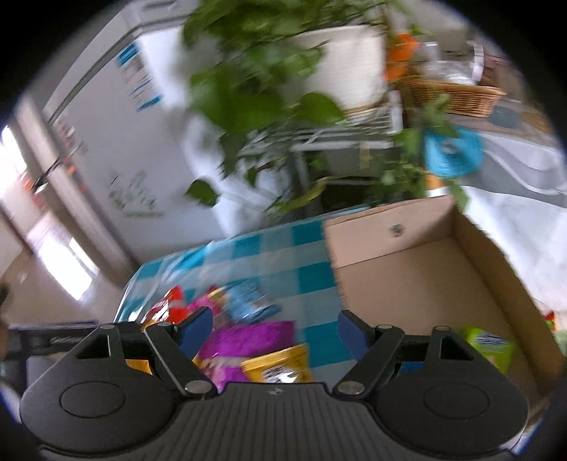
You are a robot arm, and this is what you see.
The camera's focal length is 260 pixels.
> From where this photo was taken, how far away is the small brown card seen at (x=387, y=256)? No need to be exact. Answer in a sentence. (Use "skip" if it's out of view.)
skip
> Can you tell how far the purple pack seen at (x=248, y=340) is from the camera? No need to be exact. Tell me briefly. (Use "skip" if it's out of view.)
Looks like 27 cm.
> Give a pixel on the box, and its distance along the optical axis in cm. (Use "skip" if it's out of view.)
(x=400, y=262), 32 cm
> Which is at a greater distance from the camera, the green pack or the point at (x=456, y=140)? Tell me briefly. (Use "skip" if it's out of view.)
the point at (x=456, y=140)
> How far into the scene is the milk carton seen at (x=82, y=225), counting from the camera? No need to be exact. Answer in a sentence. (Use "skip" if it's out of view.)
skip
